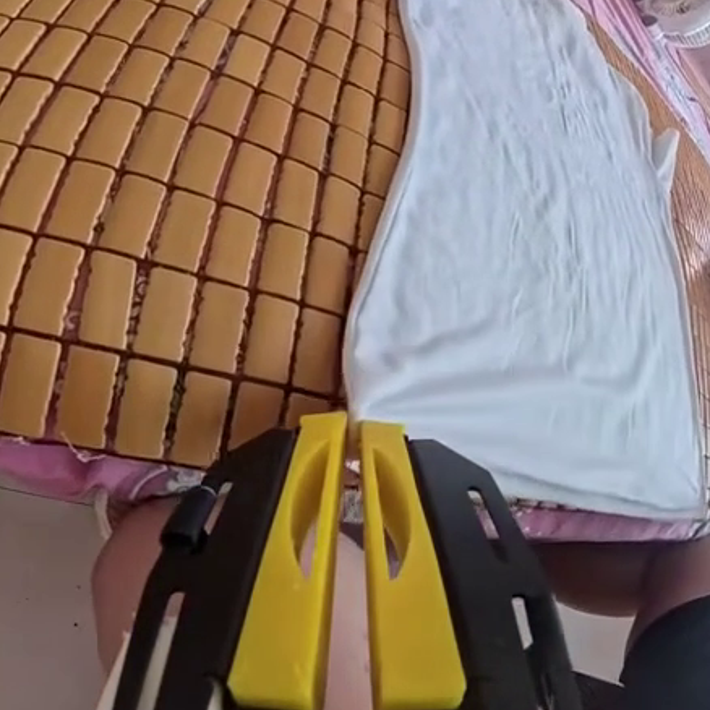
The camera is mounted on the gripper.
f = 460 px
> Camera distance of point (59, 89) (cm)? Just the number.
16.0
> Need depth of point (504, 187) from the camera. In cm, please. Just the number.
29.9
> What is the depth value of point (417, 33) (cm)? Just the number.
29.6
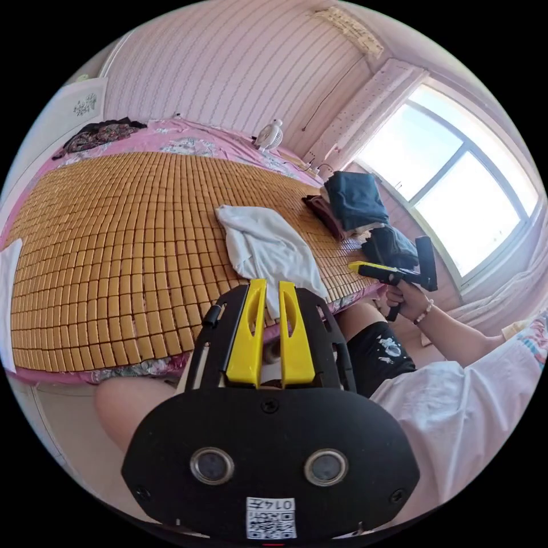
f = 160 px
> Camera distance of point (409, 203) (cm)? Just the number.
122.1
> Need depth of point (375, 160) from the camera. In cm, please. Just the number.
137.4
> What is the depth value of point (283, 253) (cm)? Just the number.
42.4
